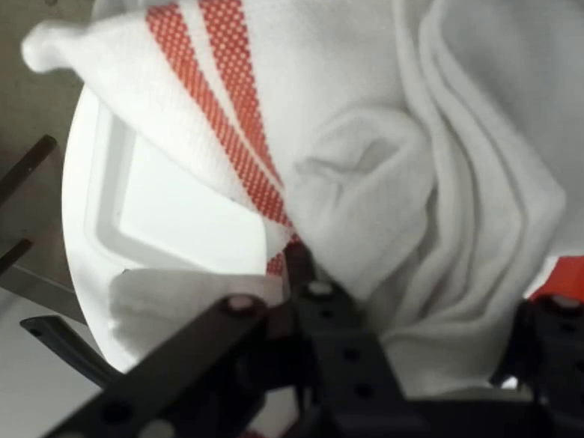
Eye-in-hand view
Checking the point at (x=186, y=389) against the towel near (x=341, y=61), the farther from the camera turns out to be the towel near (x=341, y=61).
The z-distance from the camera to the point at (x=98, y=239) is 49.2 centimetres.
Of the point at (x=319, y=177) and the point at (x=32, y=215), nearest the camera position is the point at (x=319, y=177).
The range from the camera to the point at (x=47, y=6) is 119.2 centimetres.
